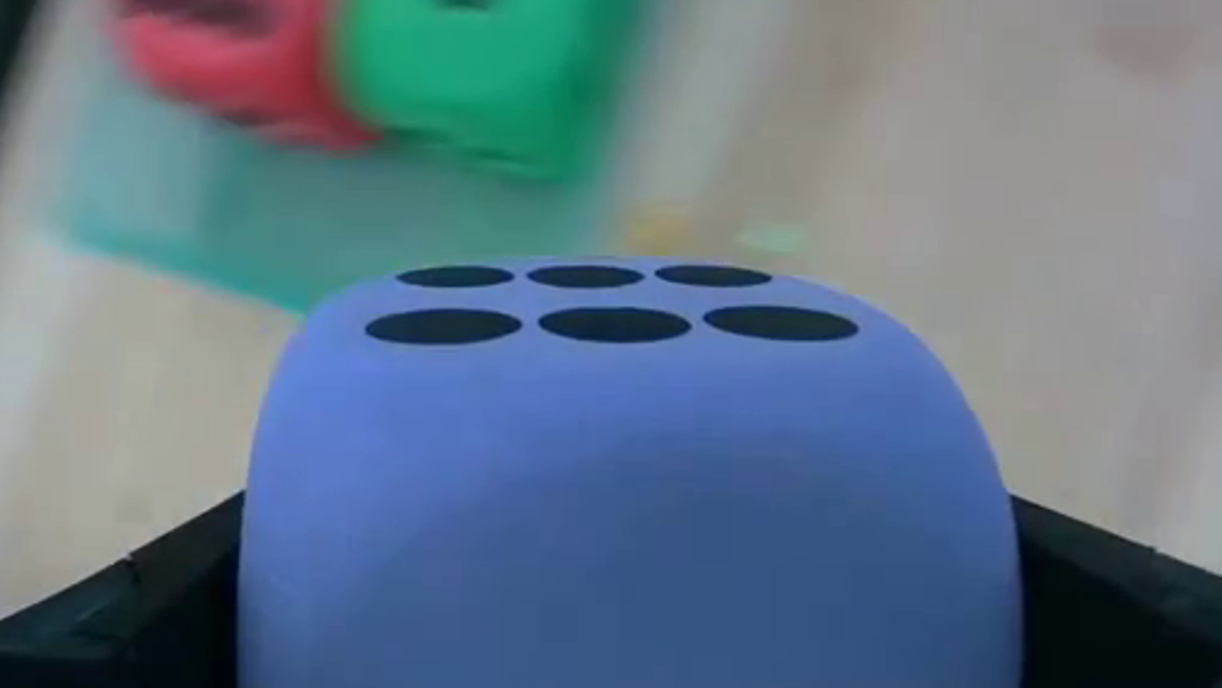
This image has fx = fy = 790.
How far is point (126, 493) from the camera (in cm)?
33.2
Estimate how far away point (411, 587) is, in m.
0.06
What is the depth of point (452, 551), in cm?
6.1
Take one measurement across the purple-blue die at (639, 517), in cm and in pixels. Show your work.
Real size ≈ 7.2 cm
Edges: (247, 517), (1010, 517)
Size in pixels = 1010 - 247 = 763 px
